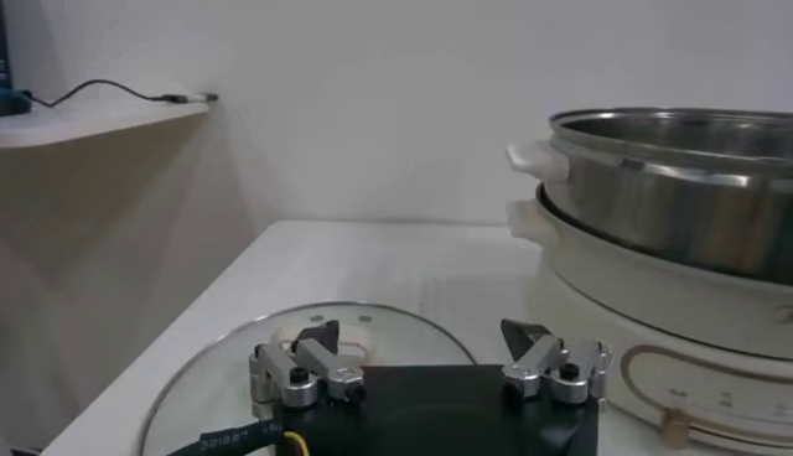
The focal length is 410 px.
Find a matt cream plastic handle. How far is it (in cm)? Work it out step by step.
Position in the image: (535, 159)
Endpoints: (509, 161), (568, 161)
Size in pixels = 568 - 509 = 59 px
Physical size ~ 4.6 cm
Distance from the camera = focal length * physical size / size in pixels = 410 * 4.6 / 59 = 32.0 cm
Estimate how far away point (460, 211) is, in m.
0.72
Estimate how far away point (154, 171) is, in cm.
74.1
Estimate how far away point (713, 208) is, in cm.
24.1
